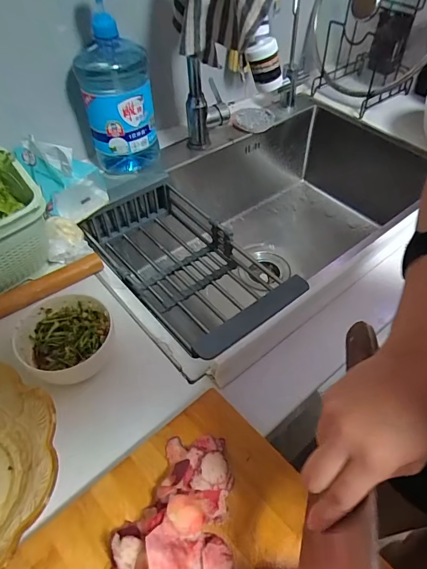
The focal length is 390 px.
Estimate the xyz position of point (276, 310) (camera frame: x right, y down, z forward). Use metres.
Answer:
(0.086, 0.035, 0.528)

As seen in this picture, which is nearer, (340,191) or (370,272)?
(370,272)

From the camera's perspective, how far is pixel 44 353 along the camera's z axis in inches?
18.36

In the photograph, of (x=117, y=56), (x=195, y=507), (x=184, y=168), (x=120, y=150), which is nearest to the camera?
(x=195, y=507)

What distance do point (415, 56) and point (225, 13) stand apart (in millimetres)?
522

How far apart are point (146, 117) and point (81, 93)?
105 mm

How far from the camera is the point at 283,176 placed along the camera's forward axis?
3.313 feet

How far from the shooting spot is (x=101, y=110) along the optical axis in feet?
2.103

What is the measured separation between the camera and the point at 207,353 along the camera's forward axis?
49.1cm

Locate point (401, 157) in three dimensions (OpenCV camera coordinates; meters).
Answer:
(0.530, -0.358, 1.093)

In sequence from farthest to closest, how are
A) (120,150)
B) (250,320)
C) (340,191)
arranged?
(340,191)
(120,150)
(250,320)

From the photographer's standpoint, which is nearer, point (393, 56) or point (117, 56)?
point (117, 56)

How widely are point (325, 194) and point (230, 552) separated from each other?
33.63 inches

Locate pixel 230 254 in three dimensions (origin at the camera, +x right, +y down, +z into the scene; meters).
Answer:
(0.031, -0.051, 0.683)

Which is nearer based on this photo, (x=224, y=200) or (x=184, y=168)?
(x=184, y=168)

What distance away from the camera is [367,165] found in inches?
42.66

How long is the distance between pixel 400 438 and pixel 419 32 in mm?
910

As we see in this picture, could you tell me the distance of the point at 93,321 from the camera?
483 mm

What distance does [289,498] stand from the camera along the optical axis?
360mm

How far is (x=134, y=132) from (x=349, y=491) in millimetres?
623

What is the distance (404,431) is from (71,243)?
48.8cm

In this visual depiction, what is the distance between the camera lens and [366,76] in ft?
3.116

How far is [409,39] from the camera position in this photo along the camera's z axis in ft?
2.694
